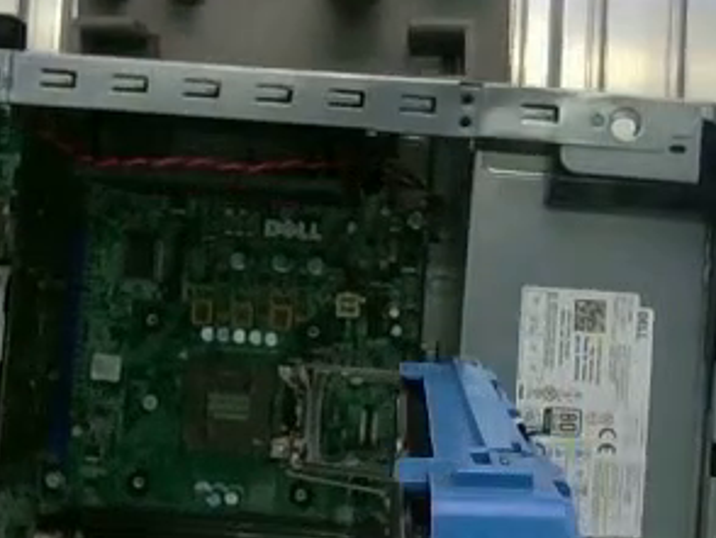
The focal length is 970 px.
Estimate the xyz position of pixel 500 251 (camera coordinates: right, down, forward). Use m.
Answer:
(0.046, -0.006, 0.307)

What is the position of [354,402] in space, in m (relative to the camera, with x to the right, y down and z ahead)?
(-0.001, 0.061, 0.448)

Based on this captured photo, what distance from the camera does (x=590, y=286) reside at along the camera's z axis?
0.306m

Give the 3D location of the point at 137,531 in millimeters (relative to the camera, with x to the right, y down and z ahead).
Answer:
(-99, 119, 450)

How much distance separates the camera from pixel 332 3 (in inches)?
18.04

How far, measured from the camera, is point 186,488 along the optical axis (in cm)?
45.3

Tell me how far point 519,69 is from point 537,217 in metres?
0.181

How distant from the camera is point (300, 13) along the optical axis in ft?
1.505

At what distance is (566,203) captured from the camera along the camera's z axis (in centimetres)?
30.6

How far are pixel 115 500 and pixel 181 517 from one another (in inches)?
1.25

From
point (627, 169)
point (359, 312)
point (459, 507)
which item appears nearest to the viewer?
point (459, 507)

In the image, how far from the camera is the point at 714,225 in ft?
0.987

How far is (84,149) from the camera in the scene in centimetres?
31.4

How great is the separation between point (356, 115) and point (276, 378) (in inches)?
7.35

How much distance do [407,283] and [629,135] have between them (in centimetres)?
17.3

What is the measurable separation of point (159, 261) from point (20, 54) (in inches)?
6.61

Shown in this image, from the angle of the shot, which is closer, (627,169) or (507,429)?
(507,429)

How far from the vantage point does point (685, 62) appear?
0.462m

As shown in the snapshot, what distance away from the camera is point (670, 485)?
11.97 inches

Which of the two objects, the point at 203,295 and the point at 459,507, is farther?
the point at 203,295

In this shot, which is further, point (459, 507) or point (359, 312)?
point (359, 312)

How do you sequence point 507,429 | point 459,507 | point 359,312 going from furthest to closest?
point 359,312 > point 507,429 > point 459,507

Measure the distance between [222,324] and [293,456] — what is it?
2.68 inches
